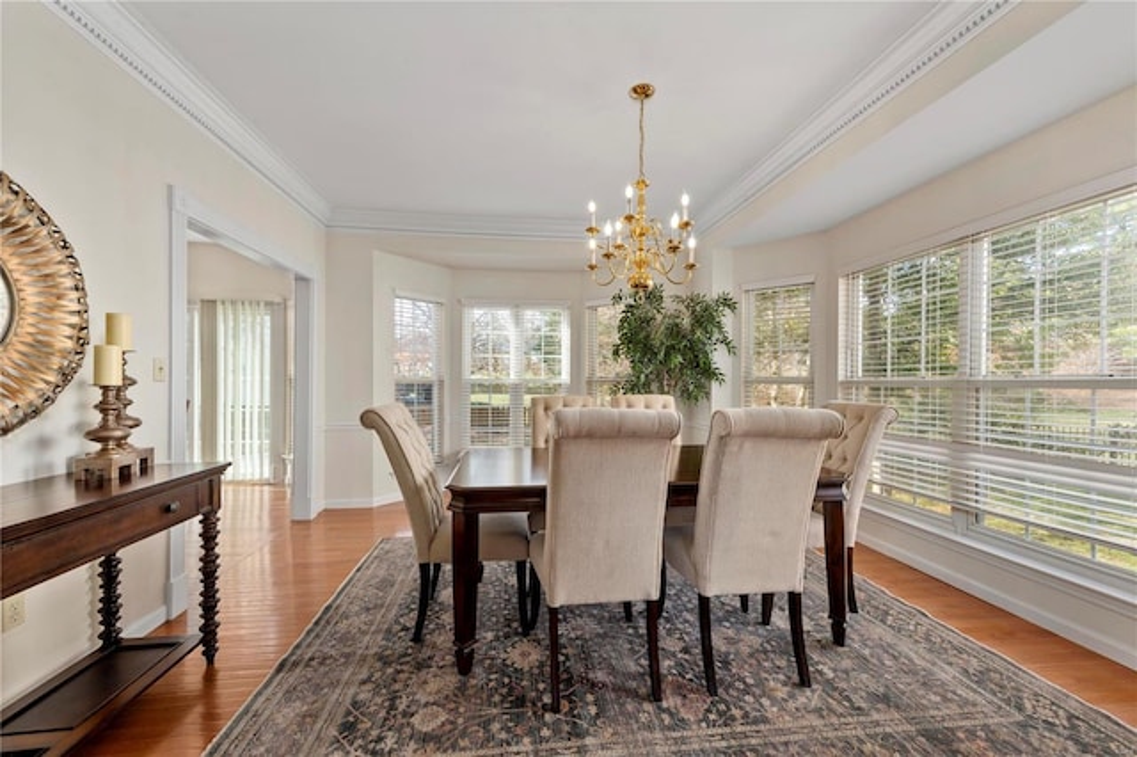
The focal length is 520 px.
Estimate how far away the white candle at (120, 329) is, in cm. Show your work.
Opposite edges: (124, 313), (124, 351)
Real size ≈ 14.6 cm
Size in the image = 351 - 313 = 38 px
Depth = focal length * real size / size in the image = 520 * 14.6 / 38 = 199.8 cm
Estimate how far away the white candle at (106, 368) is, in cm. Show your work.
Opposite edges: (108, 344), (108, 386)
Real size ≈ 15.6 cm
Size in the image = 386 - 344 = 42 px
Depth = focal length * real size / size in the image = 520 * 15.6 / 42 = 193.1 cm
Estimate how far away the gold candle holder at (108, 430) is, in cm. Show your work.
Opposite edges: (107, 385), (107, 486)
Real size ≈ 36.6 cm
Size in the image = 486 - 385 = 101 px
Depth = focal length * real size / size in the image = 520 * 36.6 / 101 = 188.4 cm
